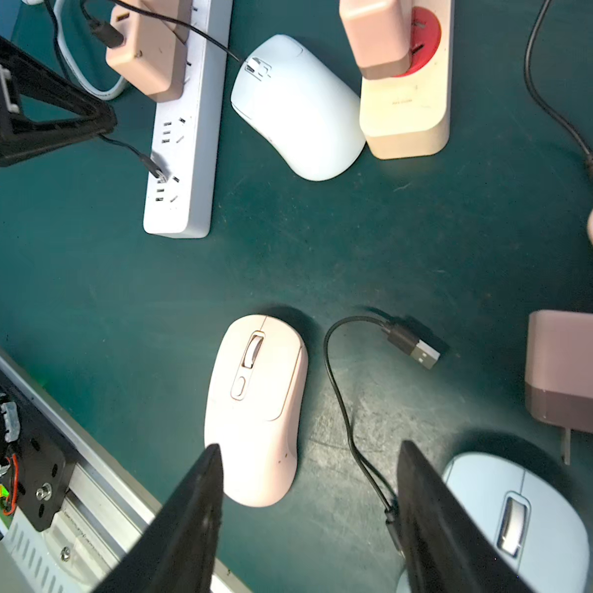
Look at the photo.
Input: If the pale blue mouse at (511, 519) were pulled directly toward the pink charger, would it move to the left or right in the image?
Output: left
Input: Suppose something hits the pink mouse at (254, 405) on the side next to the pink charger. Does the pink mouse at (254, 405) move right or left in the image?
Output: right
Input: Towing the thin lead and the pale blue mouse at (511, 519) away from the lens together, is the thin lead the trailing one?
Output: no
Input: If the wrist camera rolled 180 degrees about its lens axis, on which side of the thin lead would the pale blue mouse at (511, 519) appear, left or right?
Output: left
